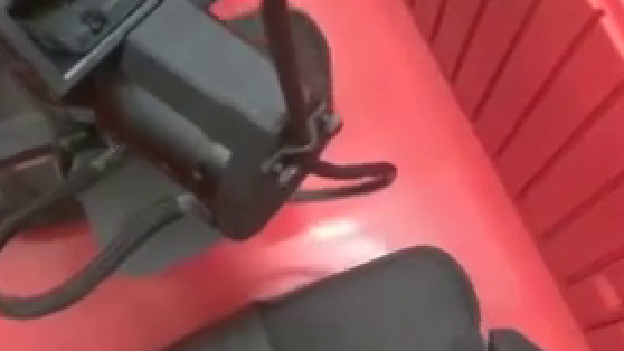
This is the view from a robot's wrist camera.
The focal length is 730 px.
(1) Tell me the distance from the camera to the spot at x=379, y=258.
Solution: 44.6 cm.
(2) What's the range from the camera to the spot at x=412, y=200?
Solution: 48.4 cm.
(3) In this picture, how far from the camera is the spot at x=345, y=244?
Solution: 47.4 cm.
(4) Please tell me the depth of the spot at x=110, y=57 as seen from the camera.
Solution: 24.8 cm.
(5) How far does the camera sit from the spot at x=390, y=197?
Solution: 48.4 cm.
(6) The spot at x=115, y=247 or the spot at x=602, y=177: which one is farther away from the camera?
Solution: The spot at x=602, y=177.
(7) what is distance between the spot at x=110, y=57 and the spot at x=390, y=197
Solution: 26.9 cm.
